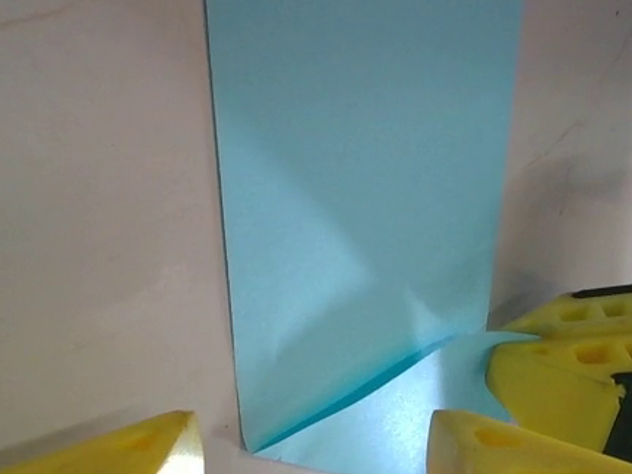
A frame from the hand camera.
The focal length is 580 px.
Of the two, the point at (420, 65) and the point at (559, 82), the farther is the point at (559, 82).
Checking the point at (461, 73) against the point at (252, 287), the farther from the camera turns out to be the point at (461, 73).
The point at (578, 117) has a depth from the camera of 207 mm.
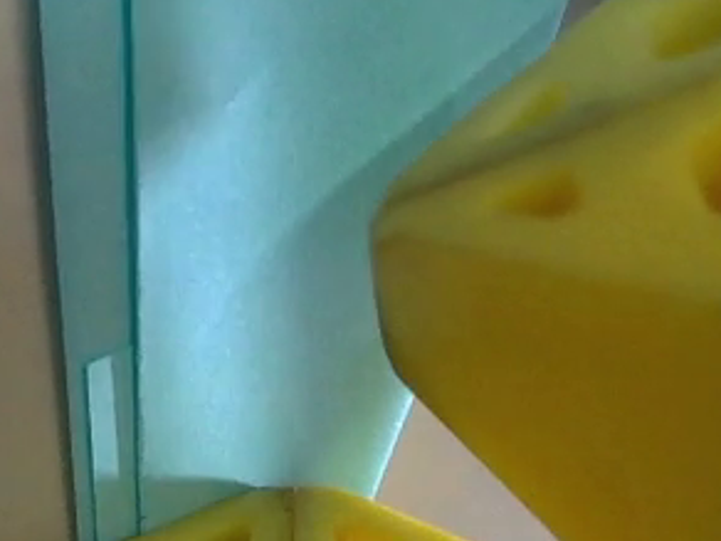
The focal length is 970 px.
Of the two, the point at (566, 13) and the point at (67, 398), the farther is the point at (566, 13).
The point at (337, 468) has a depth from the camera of 97 mm.
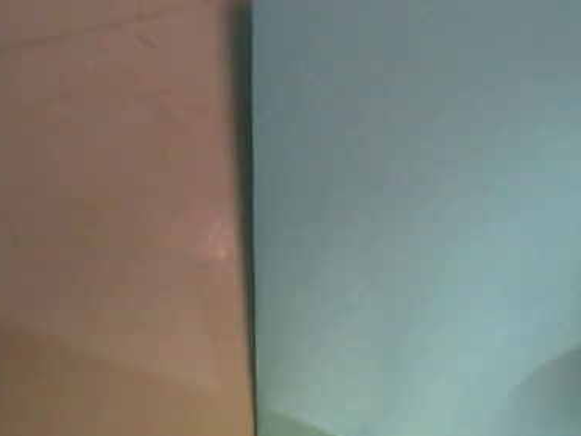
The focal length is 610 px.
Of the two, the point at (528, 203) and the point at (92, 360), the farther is the point at (528, 203).
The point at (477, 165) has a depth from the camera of 80 mm.
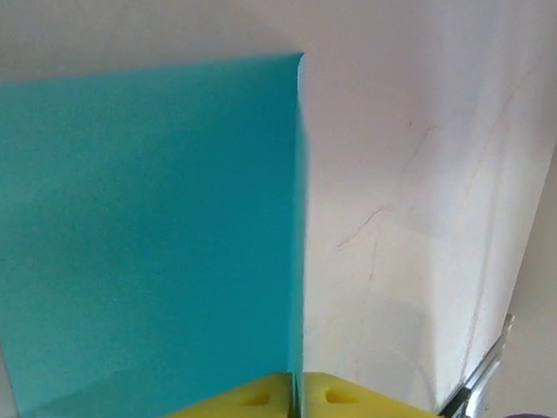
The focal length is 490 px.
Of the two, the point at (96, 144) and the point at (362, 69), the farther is the point at (362, 69).
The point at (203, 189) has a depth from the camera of 127 mm.
